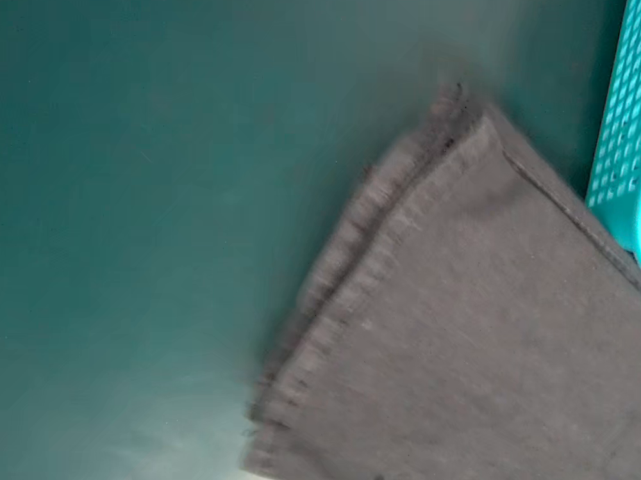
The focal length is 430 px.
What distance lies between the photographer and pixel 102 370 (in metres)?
0.276

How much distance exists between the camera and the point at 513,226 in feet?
0.856

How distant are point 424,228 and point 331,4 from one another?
5.64 inches

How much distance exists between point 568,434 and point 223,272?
250mm

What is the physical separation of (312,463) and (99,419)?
12.9 cm

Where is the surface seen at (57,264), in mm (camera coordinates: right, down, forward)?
(-148, 15, 279)

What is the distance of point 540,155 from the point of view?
0.899 ft

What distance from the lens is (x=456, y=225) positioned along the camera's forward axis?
26.5 cm

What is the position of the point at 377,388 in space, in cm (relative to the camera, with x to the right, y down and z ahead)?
(3.8, 9.0, 26.9)

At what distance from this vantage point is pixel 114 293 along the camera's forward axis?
278 millimetres

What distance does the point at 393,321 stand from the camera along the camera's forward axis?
0.889ft

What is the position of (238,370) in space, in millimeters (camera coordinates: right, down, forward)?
(-49, 76, 274)

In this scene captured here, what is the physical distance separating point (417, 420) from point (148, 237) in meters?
0.197

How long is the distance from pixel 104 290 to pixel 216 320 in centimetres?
6.5

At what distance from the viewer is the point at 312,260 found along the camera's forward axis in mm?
275

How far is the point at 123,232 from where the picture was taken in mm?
279

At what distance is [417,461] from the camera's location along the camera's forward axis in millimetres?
265

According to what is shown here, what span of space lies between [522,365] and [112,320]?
25.8 cm
